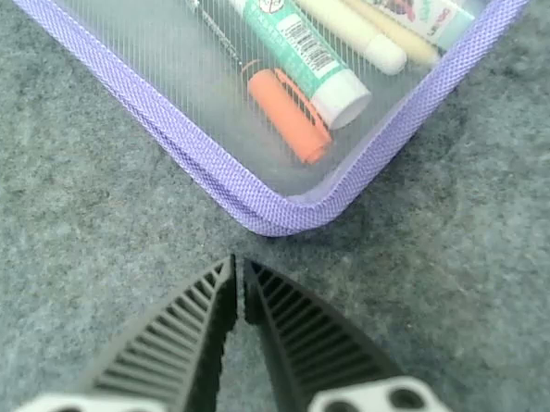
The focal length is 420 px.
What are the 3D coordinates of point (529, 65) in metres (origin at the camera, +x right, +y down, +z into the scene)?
(0.104, -0.058, 0.172)

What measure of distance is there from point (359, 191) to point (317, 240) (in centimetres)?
2.5

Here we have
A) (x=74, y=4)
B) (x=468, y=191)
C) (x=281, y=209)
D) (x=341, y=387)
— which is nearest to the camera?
(x=341, y=387)

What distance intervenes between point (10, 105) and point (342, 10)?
14.5 centimetres

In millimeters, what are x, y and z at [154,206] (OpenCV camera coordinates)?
(-47, 0, 162)

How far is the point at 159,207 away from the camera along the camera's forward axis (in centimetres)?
16.2

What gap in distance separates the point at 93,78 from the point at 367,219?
0.128m

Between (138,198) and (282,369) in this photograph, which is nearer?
(282,369)

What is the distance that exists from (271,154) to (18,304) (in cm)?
11.0

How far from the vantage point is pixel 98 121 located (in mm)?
172

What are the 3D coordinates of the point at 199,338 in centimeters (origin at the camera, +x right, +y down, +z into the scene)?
(-1.7, 3.0, 9.4)

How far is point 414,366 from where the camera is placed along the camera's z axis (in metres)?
0.145

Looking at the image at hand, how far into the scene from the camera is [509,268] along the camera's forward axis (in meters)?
0.152

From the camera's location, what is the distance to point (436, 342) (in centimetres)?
14.6

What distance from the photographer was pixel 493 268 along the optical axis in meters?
0.152

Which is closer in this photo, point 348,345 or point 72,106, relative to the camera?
point 348,345

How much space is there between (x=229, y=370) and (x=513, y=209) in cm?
11.9

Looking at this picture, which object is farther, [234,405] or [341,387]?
[234,405]

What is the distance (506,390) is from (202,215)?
0.400 feet

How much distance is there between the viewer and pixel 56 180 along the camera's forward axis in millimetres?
166

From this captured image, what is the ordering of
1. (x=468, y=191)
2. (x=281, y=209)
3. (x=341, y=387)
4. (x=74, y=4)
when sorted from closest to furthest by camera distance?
1. (x=341, y=387)
2. (x=281, y=209)
3. (x=468, y=191)
4. (x=74, y=4)

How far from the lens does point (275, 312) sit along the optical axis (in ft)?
0.347

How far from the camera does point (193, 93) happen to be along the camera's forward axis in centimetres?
17.4
